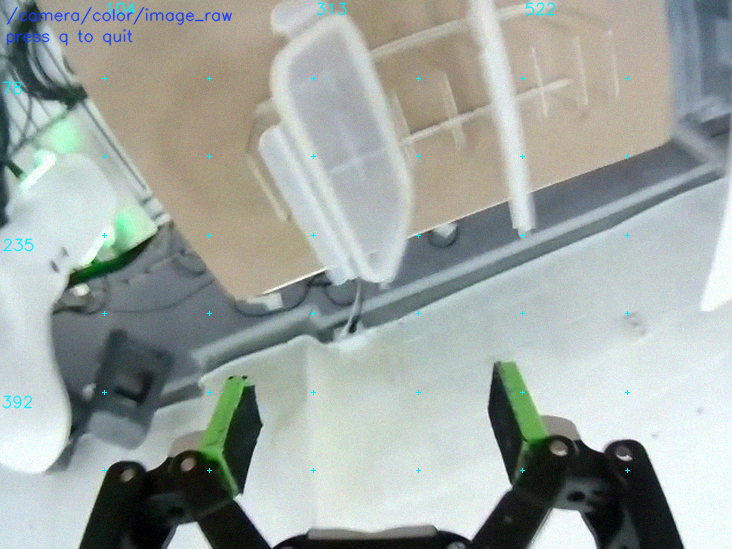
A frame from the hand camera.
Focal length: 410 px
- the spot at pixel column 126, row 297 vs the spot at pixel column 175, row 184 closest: the spot at pixel column 175, row 184
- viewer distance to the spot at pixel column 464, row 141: 40.1 cm
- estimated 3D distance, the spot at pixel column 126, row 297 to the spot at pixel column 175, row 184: 144.3 cm
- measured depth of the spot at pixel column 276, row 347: 179.4 cm
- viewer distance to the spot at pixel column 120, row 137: 34.6 cm
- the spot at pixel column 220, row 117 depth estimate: 35.4 cm
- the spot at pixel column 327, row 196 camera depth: 25.5 cm
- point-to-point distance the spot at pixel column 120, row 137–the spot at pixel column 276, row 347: 151.7 cm
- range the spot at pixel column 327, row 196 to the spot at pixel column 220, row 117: 18.1 cm
